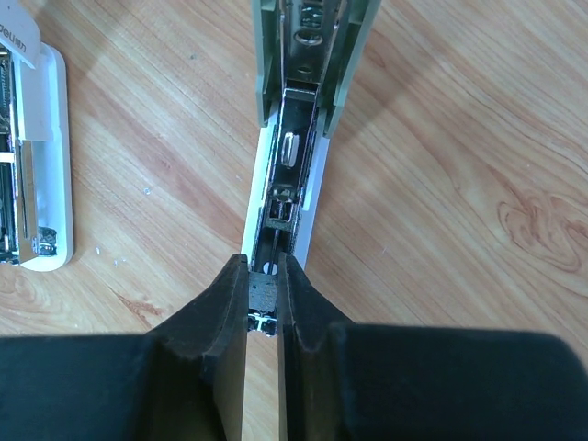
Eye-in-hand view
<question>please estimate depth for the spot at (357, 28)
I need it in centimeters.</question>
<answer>roughly 10.4 cm</answer>
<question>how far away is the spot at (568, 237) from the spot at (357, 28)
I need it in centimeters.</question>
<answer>roughly 14.4 cm</answer>
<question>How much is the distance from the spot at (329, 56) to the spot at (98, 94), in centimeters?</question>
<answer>roughly 11.7 cm</answer>
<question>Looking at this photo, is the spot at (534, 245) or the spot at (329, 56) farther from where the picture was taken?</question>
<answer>the spot at (534, 245)</answer>
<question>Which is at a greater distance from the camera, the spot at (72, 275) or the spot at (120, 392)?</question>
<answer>the spot at (72, 275)</answer>
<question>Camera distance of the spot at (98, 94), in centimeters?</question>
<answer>roughly 17.5 cm</answer>
